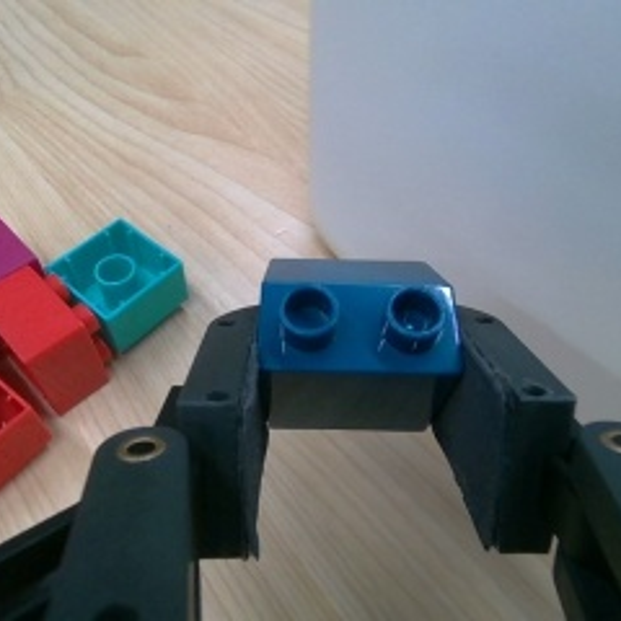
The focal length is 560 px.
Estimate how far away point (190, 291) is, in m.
0.20
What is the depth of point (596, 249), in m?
0.11
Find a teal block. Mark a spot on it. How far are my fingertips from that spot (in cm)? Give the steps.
Where the fingertips would meet: at (348, 343), depth ≈ 11.2 cm
Teal block: at (120, 272), depth ≈ 18.8 cm
Ahead = object depth − fingertip depth = 18.8 − 11.2 = 7.6 cm
Right of the fingertips ≈ -7.0 cm
Down from the fingertips ≈ -1.9 cm
Distance = √(ahead² + right² + down²) = √(7.6² + (-7.0)² + (-1.9)²) = 10.5 cm
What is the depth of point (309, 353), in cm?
8.9
